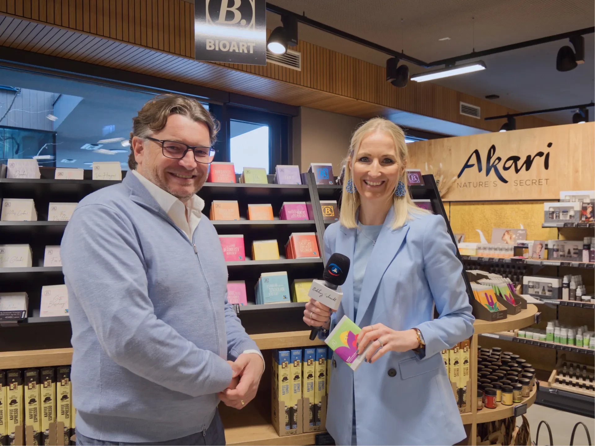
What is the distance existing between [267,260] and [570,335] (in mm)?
4464

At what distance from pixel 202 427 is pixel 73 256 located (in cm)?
67

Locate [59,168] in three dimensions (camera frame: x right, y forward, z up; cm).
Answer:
(-136, 246, 31)

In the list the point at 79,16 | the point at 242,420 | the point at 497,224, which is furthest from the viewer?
the point at 497,224

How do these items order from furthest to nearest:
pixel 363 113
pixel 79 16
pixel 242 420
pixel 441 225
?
pixel 363 113 → pixel 79 16 → pixel 242 420 → pixel 441 225

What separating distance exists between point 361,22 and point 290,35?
1378 millimetres

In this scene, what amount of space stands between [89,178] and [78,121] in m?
2.90

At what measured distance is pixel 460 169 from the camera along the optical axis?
6887 millimetres

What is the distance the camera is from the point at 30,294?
2.44 meters

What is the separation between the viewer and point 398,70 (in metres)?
6.37

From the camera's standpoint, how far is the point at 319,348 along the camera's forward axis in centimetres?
235

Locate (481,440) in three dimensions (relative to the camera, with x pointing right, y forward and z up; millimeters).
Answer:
(1186, 2771, -1403)

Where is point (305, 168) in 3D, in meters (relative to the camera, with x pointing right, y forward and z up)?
(0.12, 6.70, 0.85)

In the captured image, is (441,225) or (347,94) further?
(347,94)

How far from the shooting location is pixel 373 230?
1.79 metres

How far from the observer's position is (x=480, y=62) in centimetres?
582

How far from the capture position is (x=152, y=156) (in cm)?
137

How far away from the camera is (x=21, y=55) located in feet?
14.7

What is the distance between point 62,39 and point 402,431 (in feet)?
15.3

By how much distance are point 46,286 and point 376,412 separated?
5.96 feet

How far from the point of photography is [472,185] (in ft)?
22.1
